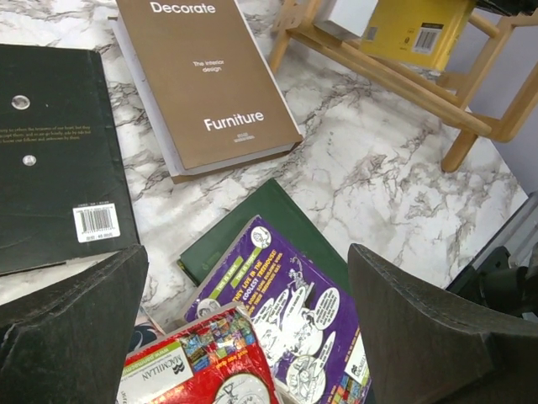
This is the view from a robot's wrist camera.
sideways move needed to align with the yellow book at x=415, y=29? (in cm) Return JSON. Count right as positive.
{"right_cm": 17.3}
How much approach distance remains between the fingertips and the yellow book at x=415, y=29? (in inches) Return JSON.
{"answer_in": 12.3}
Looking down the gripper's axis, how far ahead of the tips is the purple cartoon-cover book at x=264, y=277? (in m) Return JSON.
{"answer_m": 0.095}
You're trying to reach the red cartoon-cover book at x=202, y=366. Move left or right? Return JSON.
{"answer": "left"}
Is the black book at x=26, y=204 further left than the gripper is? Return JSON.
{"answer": true}
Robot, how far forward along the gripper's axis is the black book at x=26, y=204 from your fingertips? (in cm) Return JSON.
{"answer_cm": 11.7}
